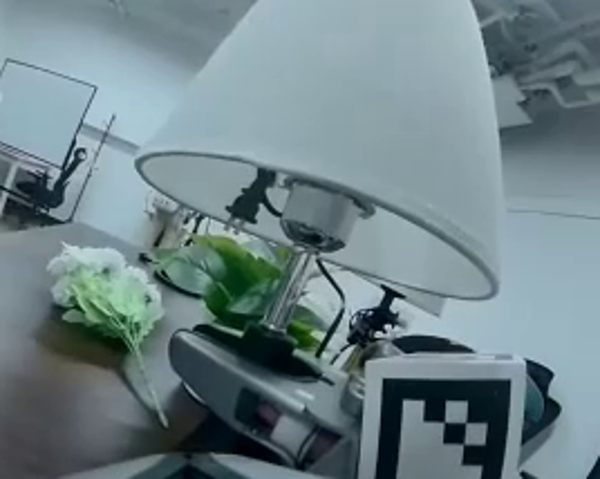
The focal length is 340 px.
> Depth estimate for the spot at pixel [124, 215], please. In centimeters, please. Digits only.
368.4
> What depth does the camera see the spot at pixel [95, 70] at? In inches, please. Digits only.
137.3
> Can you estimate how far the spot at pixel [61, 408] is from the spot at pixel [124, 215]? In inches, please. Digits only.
157.2
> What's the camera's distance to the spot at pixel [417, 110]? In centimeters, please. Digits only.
12.0
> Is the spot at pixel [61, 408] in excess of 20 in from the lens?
Nope.
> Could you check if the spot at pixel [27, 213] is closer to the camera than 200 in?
Yep.
